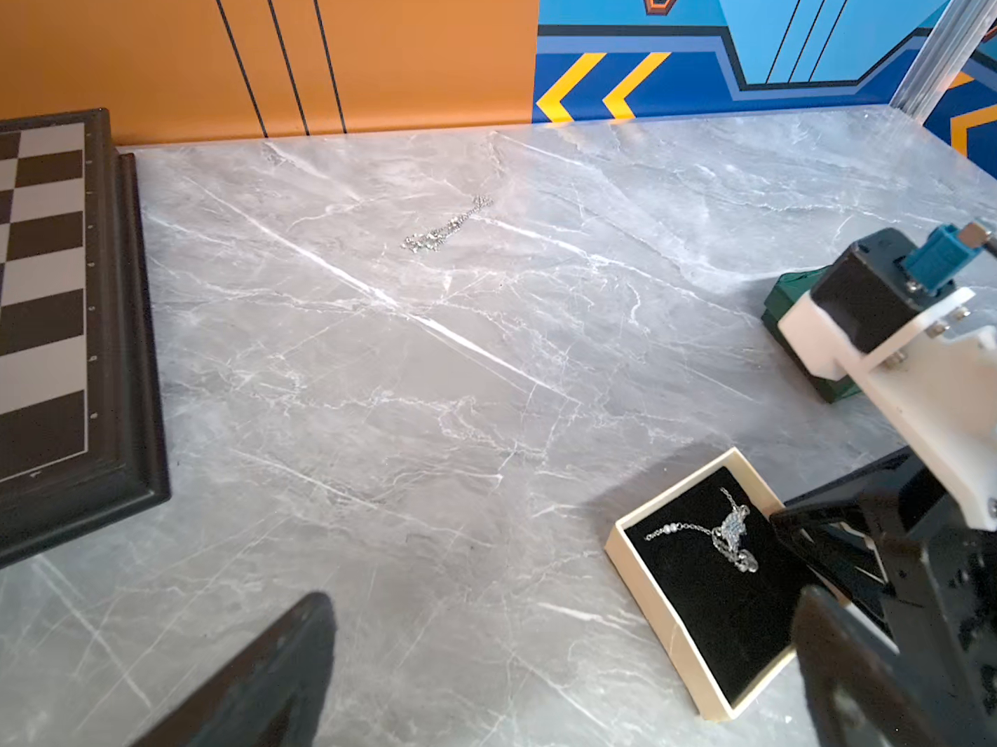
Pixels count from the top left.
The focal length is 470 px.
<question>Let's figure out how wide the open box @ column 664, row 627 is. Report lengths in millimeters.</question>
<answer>Around 81 millimeters, I'd say.</answer>
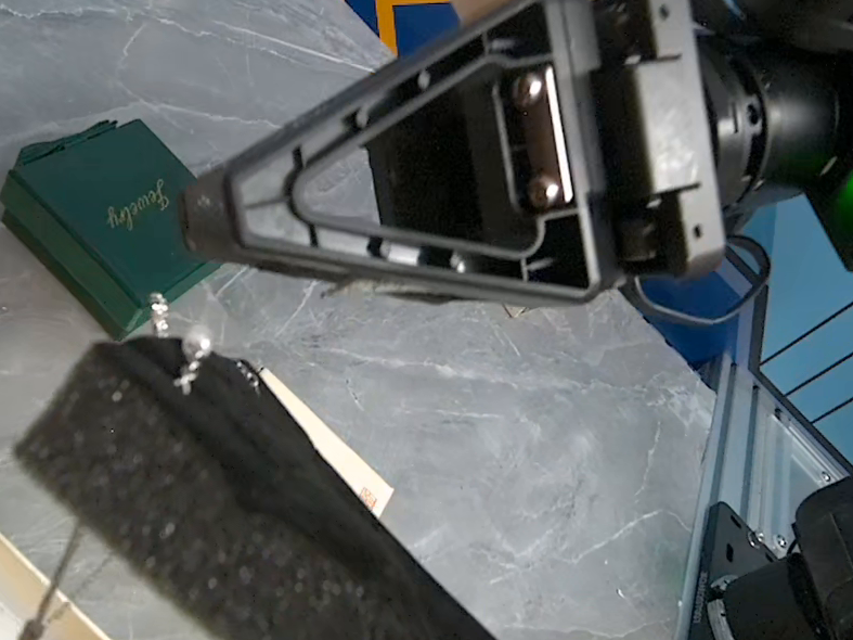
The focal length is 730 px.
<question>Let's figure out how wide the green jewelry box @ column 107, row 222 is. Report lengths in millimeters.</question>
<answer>Around 97 millimeters, I'd say.</answer>
